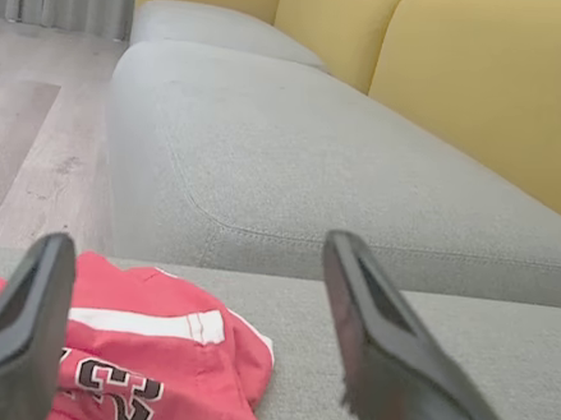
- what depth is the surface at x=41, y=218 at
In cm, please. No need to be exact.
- Around 123cm
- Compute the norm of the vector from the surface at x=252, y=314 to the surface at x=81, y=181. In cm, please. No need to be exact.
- Around 118cm
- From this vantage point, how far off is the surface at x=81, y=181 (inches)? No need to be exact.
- Around 58in
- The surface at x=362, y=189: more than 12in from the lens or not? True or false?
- True
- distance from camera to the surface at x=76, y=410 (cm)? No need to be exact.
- Around 22cm
